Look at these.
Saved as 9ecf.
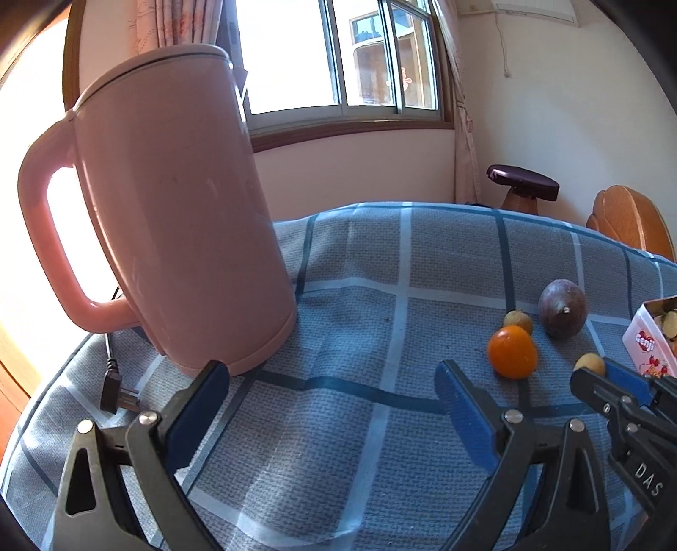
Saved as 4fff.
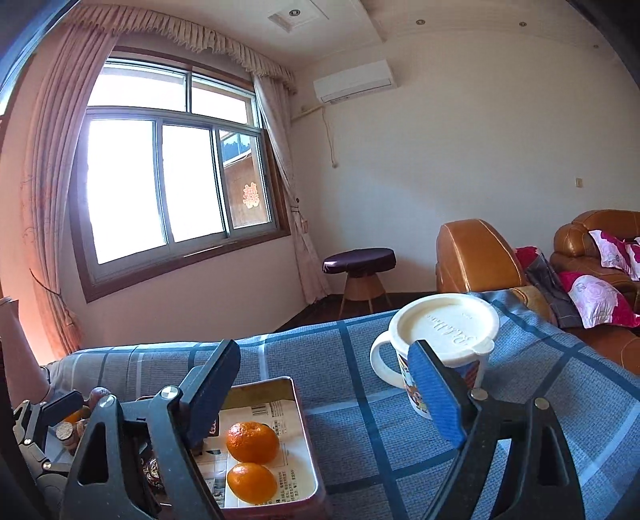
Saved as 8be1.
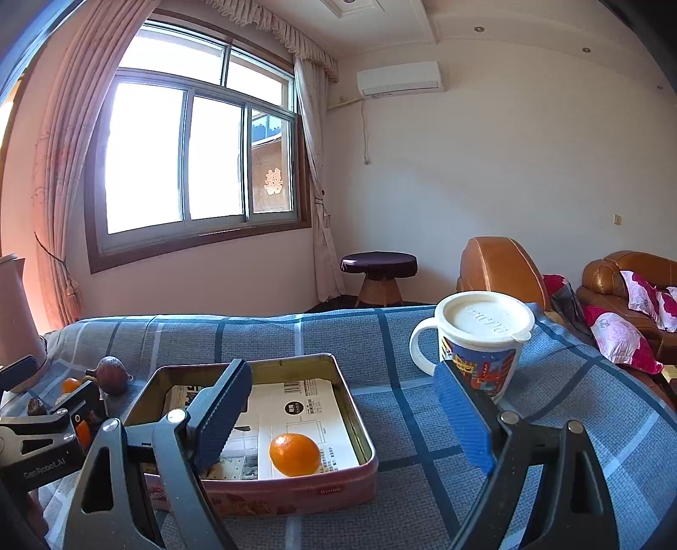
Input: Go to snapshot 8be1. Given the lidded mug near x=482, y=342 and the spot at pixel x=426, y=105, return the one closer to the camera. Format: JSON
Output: {"answer": "lidded mug near x=482, y=342"}
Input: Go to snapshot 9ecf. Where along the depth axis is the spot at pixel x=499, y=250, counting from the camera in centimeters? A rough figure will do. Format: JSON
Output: {"answer_cm": 21}
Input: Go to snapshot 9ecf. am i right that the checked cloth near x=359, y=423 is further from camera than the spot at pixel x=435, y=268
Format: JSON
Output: {"answer": false}
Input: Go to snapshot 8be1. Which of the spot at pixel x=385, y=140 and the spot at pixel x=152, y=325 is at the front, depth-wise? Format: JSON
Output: {"answer": "spot at pixel x=152, y=325"}
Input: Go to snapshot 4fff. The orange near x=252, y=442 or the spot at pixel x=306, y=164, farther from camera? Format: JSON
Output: {"answer": "spot at pixel x=306, y=164"}
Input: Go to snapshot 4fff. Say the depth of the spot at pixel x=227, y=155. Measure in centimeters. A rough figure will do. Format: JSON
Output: {"answer_cm": 175}
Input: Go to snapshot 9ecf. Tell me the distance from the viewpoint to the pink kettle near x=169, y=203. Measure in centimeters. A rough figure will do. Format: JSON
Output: {"answer_cm": 12}
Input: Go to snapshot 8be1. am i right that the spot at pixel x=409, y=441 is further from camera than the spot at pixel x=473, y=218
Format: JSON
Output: {"answer": false}
